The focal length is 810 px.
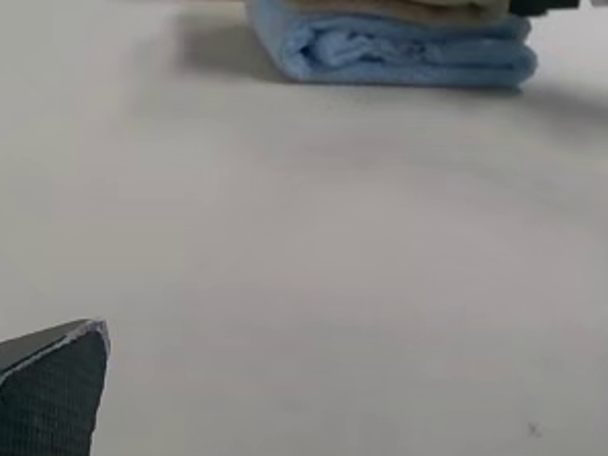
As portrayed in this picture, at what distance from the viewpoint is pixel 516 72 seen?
46.6cm

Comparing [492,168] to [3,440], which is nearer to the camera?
[3,440]

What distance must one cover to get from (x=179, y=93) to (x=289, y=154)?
92 mm

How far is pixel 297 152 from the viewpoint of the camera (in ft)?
1.204

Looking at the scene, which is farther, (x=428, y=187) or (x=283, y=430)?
(x=428, y=187)

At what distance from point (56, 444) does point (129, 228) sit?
0.212m

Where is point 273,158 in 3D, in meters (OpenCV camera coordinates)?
(-0.014, -0.030, 0.360)

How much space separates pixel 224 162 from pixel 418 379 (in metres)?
0.155

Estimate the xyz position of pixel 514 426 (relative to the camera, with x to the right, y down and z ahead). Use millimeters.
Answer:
(58, 55, 217)

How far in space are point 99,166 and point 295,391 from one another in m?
0.158

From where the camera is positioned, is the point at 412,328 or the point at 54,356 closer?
the point at 54,356

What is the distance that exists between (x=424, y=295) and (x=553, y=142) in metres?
0.170

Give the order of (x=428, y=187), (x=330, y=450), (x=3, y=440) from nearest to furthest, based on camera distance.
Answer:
(x=3, y=440)
(x=330, y=450)
(x=428, y=187)

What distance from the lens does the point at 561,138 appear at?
40.9 centimetres

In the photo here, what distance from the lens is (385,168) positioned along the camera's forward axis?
35.8 cm

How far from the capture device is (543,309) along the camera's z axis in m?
0.269

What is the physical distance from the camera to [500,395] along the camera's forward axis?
0.747 feet

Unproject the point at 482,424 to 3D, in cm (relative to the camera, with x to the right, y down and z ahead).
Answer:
(4.9, 5.4, 21.6)

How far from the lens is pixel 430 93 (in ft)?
1.494

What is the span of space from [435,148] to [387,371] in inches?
6.89

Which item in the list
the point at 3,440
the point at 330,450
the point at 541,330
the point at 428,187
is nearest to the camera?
the point at 3,440

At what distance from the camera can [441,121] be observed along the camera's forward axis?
0.415 metres

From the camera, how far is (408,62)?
1.502 ft
